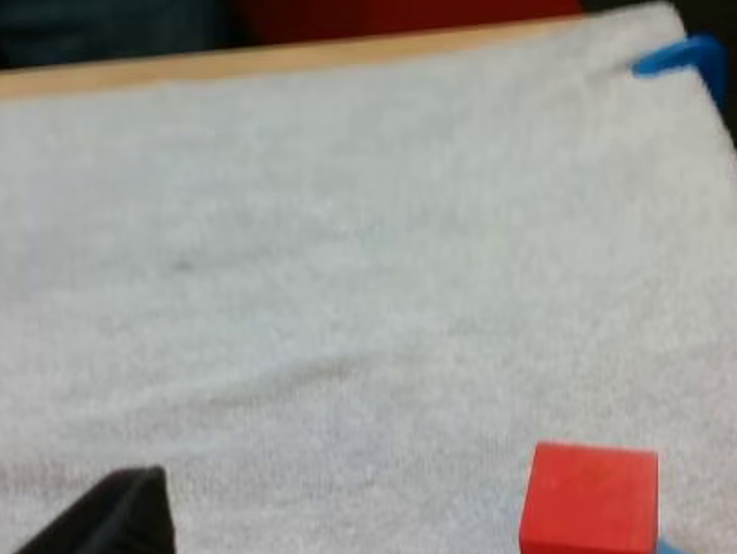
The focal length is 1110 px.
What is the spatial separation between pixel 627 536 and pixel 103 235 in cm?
37.4

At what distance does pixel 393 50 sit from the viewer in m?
0.748

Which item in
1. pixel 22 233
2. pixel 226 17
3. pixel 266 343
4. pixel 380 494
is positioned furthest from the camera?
pixel 226 17

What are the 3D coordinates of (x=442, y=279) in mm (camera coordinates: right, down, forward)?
(37, 1, 555)

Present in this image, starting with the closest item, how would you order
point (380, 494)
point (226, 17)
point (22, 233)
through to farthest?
point (380, 494) → point (22, 233) → point (226, 17)

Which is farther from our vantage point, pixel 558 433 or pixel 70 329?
pixel 70 329

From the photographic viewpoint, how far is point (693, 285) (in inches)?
20.81

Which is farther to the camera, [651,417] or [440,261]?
[440,261]

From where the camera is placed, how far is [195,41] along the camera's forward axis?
2.852ft

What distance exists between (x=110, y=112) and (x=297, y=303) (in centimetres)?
23.6

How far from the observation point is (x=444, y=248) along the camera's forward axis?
574 millimetres

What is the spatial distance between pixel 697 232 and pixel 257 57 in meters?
0.336

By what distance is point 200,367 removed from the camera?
0.527m

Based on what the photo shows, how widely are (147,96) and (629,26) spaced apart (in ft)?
1.026

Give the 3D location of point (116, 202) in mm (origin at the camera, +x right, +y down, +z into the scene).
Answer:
(-143, -42, 640)

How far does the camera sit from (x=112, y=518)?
0.099 metres

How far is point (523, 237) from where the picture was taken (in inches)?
22.57

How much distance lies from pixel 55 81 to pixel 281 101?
16.9 centimetres

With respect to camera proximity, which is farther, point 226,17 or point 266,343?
point 226,17

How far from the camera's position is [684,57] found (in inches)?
26.93

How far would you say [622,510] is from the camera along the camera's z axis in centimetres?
34.0

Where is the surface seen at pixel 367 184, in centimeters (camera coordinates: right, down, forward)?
(0.0, -5.2, 62.6)

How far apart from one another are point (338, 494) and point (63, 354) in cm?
16.9
